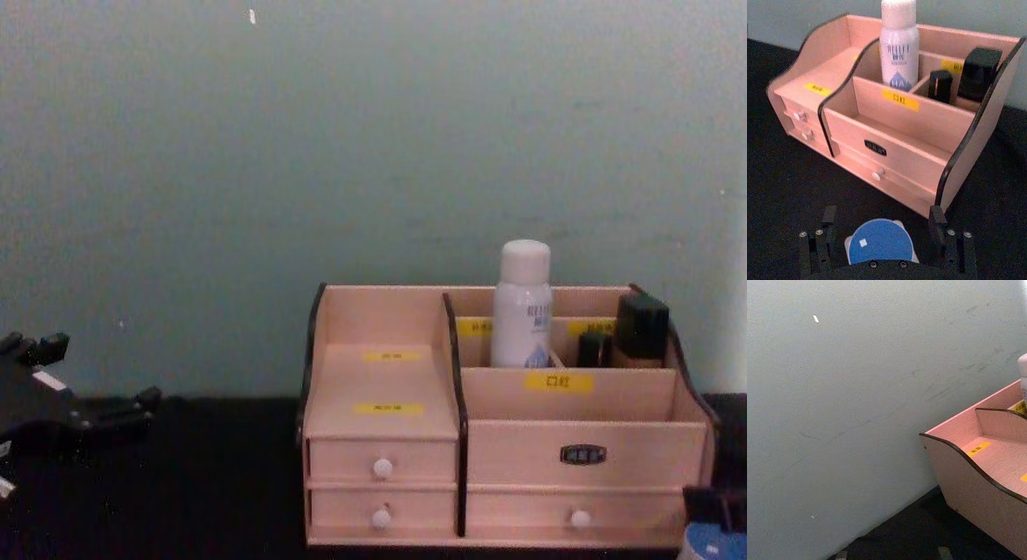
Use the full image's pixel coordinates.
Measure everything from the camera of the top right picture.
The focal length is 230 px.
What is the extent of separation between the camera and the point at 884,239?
19.1cm

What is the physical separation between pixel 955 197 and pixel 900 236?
0.365ft

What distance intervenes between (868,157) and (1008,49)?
205mm

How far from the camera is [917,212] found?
0.27 meters

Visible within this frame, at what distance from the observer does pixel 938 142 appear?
272mm

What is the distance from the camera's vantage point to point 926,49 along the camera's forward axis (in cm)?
33.4

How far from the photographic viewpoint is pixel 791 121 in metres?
0.37

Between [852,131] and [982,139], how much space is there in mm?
159

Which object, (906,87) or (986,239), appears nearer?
(986,239)

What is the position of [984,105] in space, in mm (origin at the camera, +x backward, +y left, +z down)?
(-214, -88, -32)

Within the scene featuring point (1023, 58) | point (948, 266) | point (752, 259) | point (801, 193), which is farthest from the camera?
point (1023, 58)

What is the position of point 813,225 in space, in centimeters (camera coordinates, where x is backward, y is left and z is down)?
(-26.3, 8.6, 10.1)

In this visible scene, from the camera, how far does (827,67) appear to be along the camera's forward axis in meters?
0.37

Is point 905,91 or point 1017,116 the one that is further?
point 1017,116

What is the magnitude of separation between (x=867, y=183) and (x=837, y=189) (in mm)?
39

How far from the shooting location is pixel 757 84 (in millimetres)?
517

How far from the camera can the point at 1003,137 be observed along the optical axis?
340 millimetres
